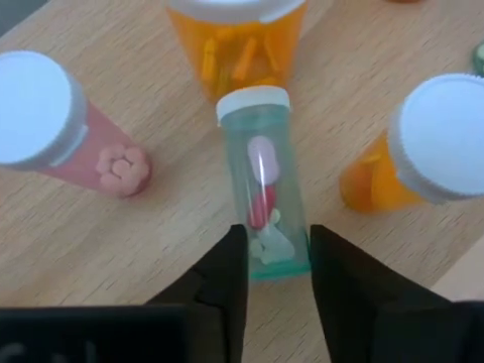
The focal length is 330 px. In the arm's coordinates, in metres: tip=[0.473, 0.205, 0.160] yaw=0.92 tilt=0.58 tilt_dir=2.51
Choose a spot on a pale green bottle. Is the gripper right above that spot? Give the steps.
Pale green bottle: pixel (263, 192)
Going straight down, the gripper lands at: (276, 241)
Error right in the image ≈ -0.005 m
Error up in the image ≈ 0.014 m
Image right, in the arm's axes = (cos(yaw), sin(yaw)) = (cos(0.92), sin(0.92)) = (0.606, 0.796)
Image up, in the arm's axes = (-sin(yaw), cos(yaw)) = (-0.796, 0.606)
Move = error right × image right + error up × image up = -0.005 × (0.606, 0.796) + 0.014 × (-0.796, 0.606) = (-0.014, 0.005) m
Goal = tip + move = (0.473, 0.205) + (-0.014, 0.005) = (0.459, 0.210) m
Length of the move = √((-0.014)² + 0.005²) = 0.015 m
Lined up (within 0.02 m)? 0.015 < 0.02, so yes
